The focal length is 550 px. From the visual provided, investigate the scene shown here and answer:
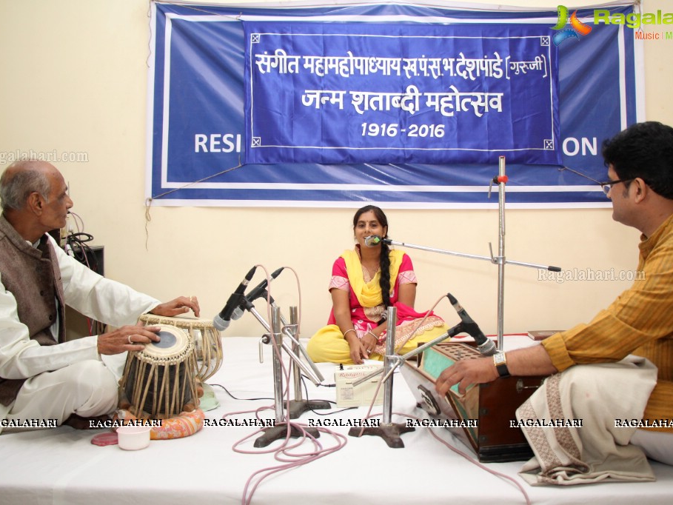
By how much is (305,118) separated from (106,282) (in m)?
1.91

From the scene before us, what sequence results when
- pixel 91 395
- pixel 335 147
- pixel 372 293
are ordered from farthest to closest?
pixel 335 147 → pixel 372 293 → pixel 91 395

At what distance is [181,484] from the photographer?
1.37m

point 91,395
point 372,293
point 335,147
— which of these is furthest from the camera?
point 335,147

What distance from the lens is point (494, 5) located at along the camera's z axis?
384cm

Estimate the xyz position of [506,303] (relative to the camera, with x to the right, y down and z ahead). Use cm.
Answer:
(121, 36, 388)

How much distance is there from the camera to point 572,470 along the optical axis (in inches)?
54.2

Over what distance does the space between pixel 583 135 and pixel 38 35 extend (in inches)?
152

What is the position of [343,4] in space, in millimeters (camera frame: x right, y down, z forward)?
(47, -1730, 3820)

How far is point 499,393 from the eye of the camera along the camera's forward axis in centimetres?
147

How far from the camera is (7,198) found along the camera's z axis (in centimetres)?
196

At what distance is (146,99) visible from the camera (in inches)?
151

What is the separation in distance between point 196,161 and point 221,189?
0.26 m

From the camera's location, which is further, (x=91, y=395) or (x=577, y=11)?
(x=577, y=11)

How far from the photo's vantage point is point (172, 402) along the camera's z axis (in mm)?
1846

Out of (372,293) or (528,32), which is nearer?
(372,293)

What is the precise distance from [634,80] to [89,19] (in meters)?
3.84

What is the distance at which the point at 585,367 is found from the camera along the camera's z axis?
141 cm

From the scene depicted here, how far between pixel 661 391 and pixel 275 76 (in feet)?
10.3

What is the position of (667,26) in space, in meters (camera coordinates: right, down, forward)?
(2.39, -1.63, 3.90)

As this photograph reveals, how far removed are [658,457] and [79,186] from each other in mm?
3694

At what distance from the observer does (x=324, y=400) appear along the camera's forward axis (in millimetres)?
2047

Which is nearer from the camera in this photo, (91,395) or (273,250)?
(91,395)
